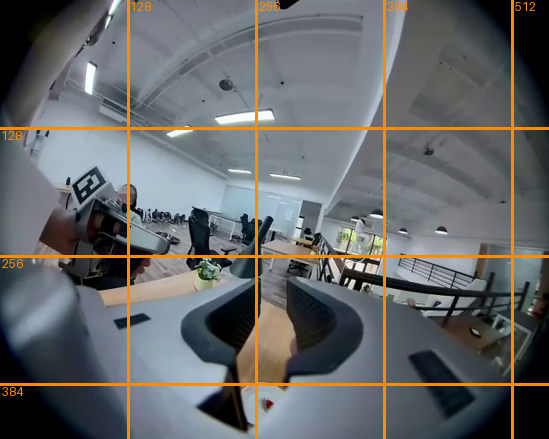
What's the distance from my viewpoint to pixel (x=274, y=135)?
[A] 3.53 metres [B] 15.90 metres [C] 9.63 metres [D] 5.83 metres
A
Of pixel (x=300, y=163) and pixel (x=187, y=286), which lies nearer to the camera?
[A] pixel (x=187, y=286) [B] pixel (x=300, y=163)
A
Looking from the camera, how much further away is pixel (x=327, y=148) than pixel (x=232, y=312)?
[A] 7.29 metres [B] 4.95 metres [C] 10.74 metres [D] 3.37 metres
D
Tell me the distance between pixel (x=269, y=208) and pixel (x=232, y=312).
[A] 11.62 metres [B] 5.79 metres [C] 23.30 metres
B
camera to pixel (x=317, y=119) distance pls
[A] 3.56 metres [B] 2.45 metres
B
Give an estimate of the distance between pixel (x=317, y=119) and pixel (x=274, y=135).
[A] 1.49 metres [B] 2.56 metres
A
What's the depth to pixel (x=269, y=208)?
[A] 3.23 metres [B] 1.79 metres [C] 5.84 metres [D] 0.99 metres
C
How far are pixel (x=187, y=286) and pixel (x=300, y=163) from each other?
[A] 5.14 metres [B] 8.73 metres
A
